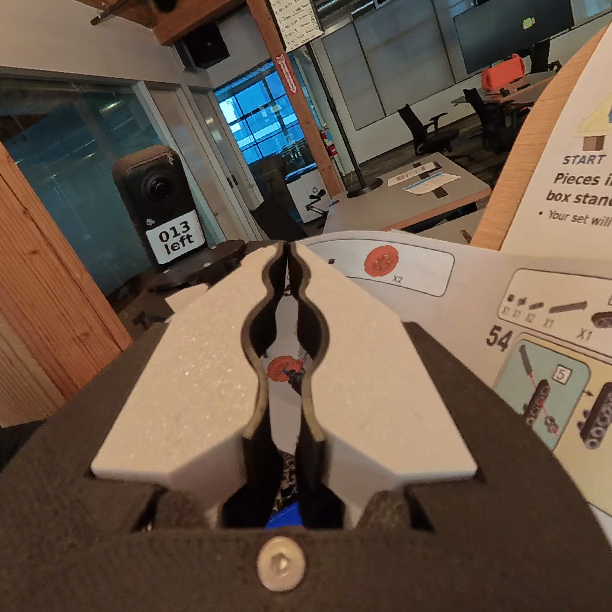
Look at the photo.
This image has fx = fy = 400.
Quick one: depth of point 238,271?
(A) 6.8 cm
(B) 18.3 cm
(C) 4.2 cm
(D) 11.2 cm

D

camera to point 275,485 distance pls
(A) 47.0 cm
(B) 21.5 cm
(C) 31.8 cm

C

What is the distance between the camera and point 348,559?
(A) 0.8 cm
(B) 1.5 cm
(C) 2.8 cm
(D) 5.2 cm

D

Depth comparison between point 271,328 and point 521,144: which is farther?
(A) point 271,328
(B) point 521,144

B

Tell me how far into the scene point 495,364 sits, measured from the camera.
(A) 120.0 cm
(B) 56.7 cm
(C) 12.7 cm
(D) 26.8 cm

C

